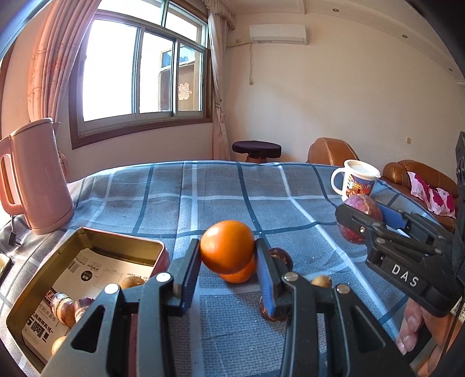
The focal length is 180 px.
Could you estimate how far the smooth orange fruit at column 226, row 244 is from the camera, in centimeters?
Roughly 10.1 centimeters.
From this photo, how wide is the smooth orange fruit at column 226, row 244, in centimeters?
Approximately 3.4 centimeters.
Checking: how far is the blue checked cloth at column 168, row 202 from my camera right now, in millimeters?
Approximately 324 millimeters.
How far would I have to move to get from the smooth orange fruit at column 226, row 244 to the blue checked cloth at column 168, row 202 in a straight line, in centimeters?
Just about 24.9 centimeters.
